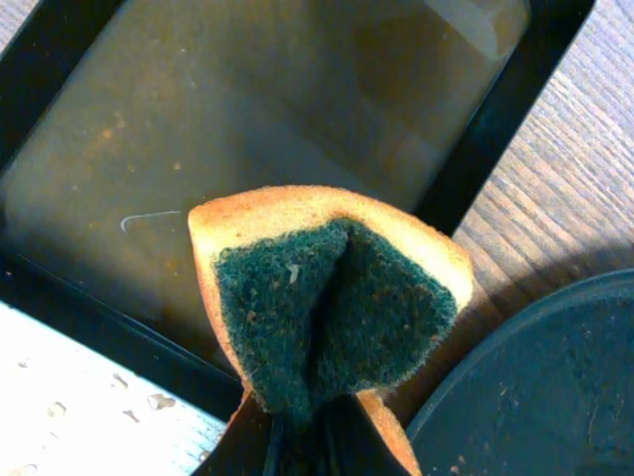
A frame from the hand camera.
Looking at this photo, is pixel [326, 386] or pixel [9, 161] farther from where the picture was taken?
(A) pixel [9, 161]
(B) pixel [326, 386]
(A)
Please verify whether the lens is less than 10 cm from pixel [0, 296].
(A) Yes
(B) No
(B)
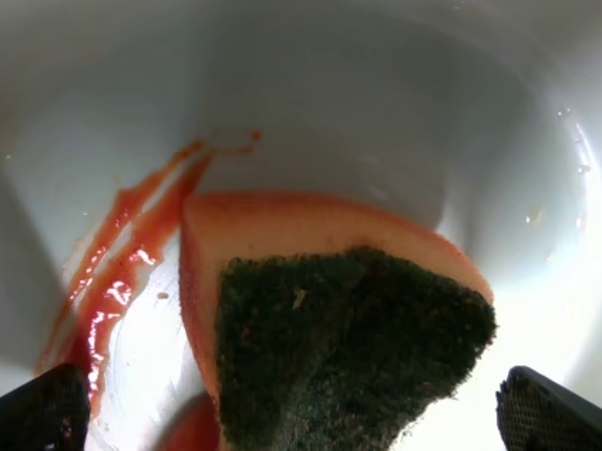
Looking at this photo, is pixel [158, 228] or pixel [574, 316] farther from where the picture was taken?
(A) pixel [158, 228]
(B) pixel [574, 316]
(B)
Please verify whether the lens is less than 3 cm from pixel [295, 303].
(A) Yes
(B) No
(B)
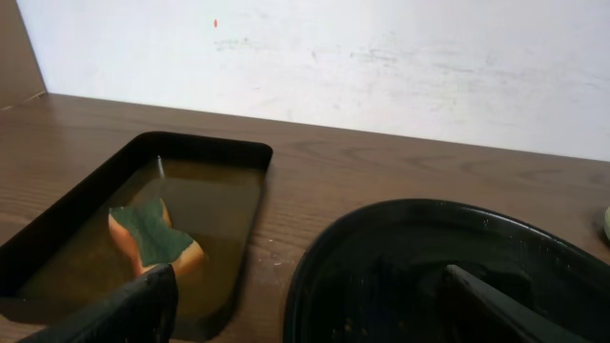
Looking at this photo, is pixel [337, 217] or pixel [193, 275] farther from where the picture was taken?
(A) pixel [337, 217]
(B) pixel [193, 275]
(A)
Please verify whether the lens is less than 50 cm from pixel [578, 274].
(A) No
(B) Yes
(B)
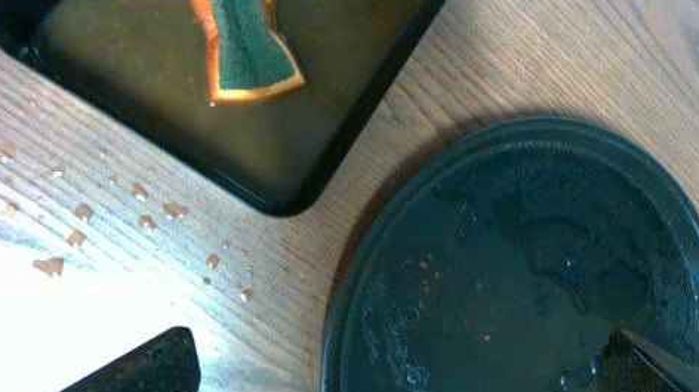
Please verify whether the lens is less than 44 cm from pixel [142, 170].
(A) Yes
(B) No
(A)
